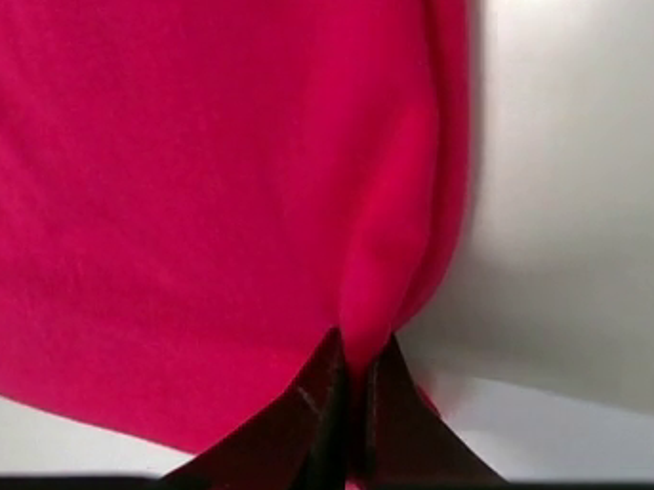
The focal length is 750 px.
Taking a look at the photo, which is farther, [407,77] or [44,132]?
[44,132]

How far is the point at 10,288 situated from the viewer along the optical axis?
0.200m

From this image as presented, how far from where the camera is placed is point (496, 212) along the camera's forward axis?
0.394 ft

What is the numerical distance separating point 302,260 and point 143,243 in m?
0.041

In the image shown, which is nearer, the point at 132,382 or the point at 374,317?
the point at 374,317

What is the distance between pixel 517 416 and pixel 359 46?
0.074m

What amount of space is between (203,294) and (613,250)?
0.088m

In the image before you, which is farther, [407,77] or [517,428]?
[517,428]

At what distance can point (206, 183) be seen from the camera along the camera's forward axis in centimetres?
14.9

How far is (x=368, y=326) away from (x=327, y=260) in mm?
15

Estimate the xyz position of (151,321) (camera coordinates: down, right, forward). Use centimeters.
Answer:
(1.8, -4.0, 17.8)

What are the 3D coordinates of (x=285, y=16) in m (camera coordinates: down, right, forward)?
(-0.037, -0.007, 0.124)

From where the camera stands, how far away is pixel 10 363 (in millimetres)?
215

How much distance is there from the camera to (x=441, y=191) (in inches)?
4.82

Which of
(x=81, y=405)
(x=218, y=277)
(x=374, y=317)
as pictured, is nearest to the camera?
(x=374, y=317)

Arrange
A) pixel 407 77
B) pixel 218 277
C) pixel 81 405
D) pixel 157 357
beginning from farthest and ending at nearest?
pixel 81 405, pixel 157 357, pixel 218 277, pixel 407 77

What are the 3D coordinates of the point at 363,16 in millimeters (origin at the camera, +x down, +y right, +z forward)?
(-35, 6, 114)

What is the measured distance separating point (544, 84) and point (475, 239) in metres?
0.030

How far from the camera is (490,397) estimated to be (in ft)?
0.460

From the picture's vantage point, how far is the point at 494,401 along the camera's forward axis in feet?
0.459

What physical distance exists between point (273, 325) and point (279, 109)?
48 mm

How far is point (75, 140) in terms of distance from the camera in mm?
163

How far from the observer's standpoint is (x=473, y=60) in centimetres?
11.0
